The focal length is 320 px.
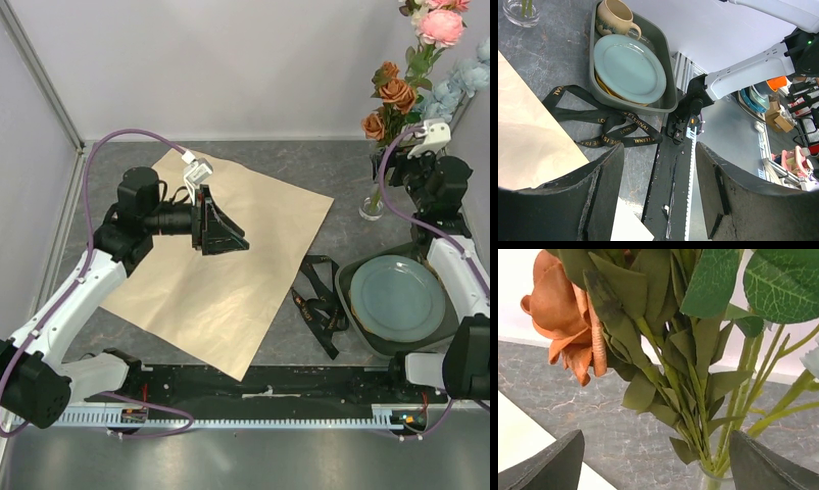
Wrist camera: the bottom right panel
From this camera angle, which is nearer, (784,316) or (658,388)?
(784,316)

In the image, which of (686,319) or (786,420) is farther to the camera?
(786,420)

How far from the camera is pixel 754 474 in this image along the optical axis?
0.356 ft

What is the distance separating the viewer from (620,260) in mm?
108

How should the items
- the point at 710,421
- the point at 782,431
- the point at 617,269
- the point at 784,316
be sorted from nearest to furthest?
the point at 617,269 < the point at 784,316 < the point at 710,421 < the point at 782,431

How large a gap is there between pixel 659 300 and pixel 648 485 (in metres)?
0.35

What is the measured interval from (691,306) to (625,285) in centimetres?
2.2

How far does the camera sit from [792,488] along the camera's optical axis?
0.08m

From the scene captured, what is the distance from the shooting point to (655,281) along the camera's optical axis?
0.11m

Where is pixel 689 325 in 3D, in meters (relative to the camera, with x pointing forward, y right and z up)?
(0.123, 0.012, 0.017)

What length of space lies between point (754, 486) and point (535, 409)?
0.46 metres

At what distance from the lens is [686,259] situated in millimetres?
104

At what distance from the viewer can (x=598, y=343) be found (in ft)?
0.39

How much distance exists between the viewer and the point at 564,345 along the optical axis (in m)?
0.12

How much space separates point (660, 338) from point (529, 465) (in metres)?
0.07

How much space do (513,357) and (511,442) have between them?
0.19m

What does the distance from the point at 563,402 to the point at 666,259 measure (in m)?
0.45

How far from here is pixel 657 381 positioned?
14.2 centimetres

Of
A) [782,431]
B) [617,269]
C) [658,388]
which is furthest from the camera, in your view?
[782,431]

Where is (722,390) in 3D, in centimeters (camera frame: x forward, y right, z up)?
(15.7, 3.2, -1.1)

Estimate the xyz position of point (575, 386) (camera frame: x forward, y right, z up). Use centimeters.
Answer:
(53.8, -14.1, -2.9)

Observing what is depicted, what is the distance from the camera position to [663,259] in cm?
10.4

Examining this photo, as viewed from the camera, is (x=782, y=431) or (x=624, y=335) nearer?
(x=624, y=335)
